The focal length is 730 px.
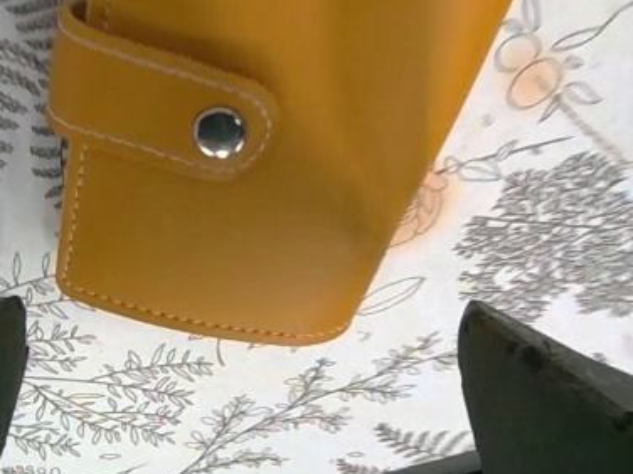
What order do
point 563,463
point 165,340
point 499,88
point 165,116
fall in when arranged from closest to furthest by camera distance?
point 563,463 → point 165,116 → point 499,88 → point 165,340

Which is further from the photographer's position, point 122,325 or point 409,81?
point 122,325

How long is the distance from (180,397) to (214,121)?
4.07 inches

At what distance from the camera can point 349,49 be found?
0.129 m

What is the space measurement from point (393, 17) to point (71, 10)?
0.184ft

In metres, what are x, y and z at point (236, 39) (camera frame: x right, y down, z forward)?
(-0.014, -0.034, 0.124)

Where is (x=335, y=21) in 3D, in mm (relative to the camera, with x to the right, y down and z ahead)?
(3, -38, 126)

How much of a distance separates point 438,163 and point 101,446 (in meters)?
0.127

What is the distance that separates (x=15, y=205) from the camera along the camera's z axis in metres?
0.154

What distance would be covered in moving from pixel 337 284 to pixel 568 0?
0.256ft

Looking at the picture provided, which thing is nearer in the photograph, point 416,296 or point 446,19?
point 446,19

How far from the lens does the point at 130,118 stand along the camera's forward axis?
127 mm

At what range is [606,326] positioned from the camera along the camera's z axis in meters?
0.230

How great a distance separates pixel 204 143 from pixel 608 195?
11.6cm

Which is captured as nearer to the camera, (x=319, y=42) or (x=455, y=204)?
(x=319, y=42)

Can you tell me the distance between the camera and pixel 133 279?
0.506 ft

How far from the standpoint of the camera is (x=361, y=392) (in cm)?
22.2

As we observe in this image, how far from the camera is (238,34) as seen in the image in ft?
0.406

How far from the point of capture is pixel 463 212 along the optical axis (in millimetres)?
187

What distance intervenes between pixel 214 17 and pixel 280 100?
0.020 meters

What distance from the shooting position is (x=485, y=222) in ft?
0.626

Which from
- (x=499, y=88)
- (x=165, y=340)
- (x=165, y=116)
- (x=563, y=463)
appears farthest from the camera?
(x=165, y=340)

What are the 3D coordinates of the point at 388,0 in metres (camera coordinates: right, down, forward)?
(0.012, -0.041, 0.126)
